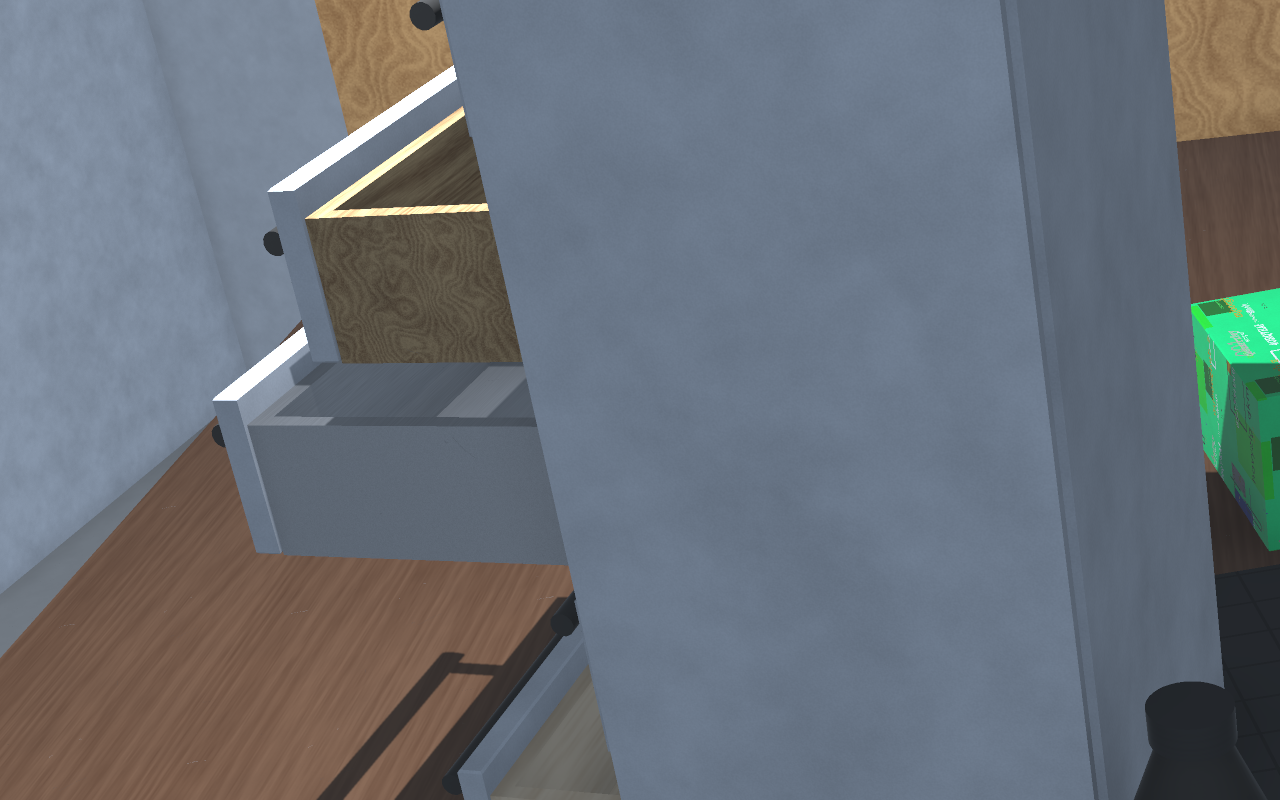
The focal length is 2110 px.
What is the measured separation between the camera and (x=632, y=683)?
0.815 metres

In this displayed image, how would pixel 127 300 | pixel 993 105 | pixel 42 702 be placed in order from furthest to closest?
pixel 127 300, pixel 42 702, pixel 993 105

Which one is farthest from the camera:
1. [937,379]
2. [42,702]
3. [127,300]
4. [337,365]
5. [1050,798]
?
[127,300]

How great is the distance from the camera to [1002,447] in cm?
70.8

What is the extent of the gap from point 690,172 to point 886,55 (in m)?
0.082

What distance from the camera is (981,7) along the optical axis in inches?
25.36

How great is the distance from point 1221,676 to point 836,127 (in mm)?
421

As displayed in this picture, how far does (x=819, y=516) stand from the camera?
0.748m

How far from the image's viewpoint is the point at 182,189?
4.074 meters

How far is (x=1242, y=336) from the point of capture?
3.759ft

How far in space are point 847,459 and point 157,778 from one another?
0.526m

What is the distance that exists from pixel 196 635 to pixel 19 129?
261.0 centimetres

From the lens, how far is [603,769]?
0.980 m

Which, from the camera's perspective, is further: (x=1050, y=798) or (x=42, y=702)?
(x=42, y=702)

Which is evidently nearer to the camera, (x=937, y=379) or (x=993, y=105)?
(x=993, y=105)

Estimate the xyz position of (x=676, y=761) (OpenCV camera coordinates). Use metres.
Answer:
(0.014, 0.141, 0.823)

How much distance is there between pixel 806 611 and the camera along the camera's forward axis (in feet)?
2.520

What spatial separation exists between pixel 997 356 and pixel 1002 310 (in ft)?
0.055

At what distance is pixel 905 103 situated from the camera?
667mm

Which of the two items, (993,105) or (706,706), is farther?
(706,706)

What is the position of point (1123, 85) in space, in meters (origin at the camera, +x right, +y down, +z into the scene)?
(0.180, -0.117, 0.785)

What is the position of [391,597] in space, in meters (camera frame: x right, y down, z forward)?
(-0.146, 0.116, 1.245)

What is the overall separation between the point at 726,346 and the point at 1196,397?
11.20 inches
